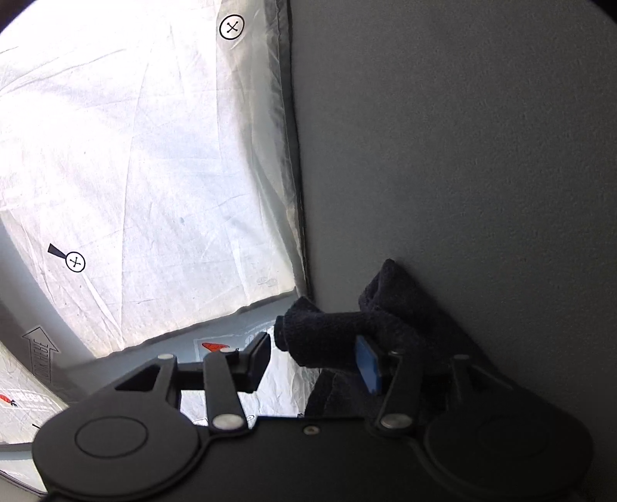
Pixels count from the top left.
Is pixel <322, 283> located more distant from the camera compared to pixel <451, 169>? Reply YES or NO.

YES.

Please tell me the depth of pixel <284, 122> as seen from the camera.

10.8 inches.

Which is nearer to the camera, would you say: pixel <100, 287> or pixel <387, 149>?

Pixel <387, 149>.

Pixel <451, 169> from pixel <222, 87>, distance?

9.8 inches.

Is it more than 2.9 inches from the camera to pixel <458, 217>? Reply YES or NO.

YES.

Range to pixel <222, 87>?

9.8 inches.

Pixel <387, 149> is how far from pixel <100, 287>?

13.3 inches.

